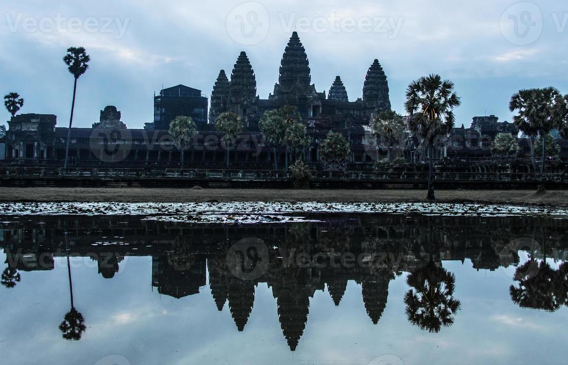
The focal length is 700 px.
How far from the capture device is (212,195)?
1792 inches

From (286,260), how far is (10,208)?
22252mm

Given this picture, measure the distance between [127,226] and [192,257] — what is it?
27.4 ft

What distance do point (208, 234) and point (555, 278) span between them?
436 inches

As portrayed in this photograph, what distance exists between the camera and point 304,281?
14.1 m

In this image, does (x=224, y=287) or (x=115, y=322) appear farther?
(x=224, y=287)

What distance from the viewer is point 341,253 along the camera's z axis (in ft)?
60.2

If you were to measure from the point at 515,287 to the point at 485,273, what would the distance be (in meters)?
1.77

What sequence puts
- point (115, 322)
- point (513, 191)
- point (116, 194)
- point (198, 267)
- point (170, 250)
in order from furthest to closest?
point (513, 191), point (116, 194), point (170, 250), point (198, 267), point (115, 322)

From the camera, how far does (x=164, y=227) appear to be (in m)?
24.4

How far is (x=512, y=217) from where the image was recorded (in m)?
30.9

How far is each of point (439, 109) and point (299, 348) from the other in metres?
35.3

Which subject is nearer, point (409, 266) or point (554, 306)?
point (554, 306)

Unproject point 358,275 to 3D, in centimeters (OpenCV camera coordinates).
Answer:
(159, 199, 1498)

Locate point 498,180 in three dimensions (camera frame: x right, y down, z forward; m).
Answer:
(18.19, -0.15, 58.98)

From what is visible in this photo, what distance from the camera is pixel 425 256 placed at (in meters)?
18.0

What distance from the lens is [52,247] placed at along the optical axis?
19134 millimetres

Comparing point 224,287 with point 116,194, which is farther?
point 116,194

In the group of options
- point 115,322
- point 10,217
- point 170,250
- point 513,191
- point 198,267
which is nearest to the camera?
point 115,322

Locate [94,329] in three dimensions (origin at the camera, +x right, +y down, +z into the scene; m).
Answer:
(-2.74, 2.14, 10.30)

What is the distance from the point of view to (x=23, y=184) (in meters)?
52.7

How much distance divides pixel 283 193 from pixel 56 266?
1286 inches

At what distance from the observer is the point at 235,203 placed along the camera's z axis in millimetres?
38812
